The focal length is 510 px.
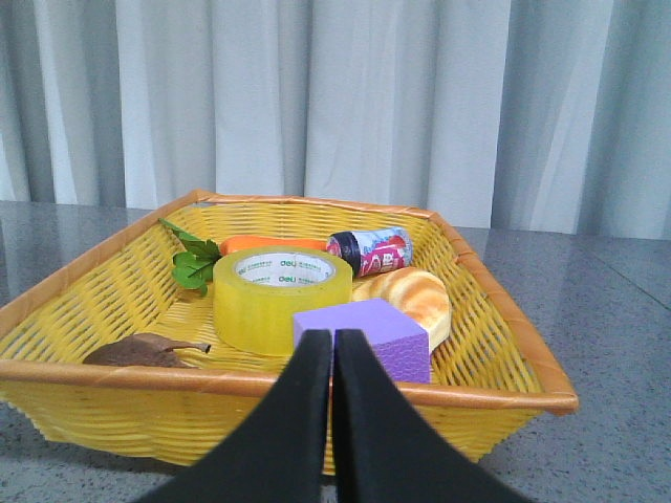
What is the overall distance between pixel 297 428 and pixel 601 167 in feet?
2.599

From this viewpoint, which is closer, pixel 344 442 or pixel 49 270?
pixel 344 442

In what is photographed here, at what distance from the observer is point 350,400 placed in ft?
0.272

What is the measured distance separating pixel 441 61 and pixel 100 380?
0.603m

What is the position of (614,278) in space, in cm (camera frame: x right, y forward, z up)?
(31.6, 58.2, -4.3)

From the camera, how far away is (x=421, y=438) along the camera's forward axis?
0.072m

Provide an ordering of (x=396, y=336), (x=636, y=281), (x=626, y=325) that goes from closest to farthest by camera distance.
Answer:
(x=396, y=336), (x=626, y=325), (x=636, y=281)

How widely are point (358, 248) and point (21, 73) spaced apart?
557mm

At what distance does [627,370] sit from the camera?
39.1 centimetres

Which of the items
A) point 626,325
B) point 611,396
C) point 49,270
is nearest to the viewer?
point 611,396

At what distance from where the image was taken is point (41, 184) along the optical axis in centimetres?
76.2

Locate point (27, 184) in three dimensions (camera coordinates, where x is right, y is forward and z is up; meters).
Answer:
(-0.443, 0.759, 0.079)

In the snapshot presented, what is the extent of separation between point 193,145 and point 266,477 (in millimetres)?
736

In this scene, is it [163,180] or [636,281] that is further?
[163,180]

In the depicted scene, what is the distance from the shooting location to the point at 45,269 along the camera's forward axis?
1.688 ft

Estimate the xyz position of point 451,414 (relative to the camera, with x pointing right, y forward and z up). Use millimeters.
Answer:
(51, 224, -75)

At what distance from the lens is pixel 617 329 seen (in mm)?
458

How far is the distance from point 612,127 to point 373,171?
1.115 feet

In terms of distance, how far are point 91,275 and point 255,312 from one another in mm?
108

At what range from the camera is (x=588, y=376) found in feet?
1.248

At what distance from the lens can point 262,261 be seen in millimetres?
435

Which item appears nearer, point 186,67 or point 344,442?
point 344,442

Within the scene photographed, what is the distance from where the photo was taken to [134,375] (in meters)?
0.210
